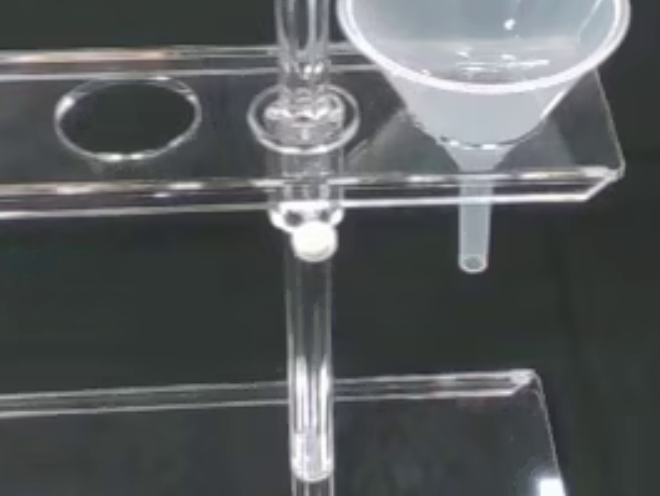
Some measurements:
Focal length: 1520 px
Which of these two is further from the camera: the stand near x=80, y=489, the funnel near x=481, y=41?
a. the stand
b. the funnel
a. the stand
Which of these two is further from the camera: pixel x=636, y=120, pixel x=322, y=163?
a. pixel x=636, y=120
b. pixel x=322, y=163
a. pixel x=636, y=120
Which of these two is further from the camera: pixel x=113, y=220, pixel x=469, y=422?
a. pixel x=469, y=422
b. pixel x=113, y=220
b. pixel x=113, y=220
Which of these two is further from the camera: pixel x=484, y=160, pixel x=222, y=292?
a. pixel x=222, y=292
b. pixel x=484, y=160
a. pixel x=222, y=292
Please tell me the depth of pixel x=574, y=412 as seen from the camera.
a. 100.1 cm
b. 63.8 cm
b. 63.8 cm
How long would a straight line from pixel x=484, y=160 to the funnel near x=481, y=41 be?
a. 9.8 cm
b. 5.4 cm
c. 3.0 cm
b. 5.4 cm
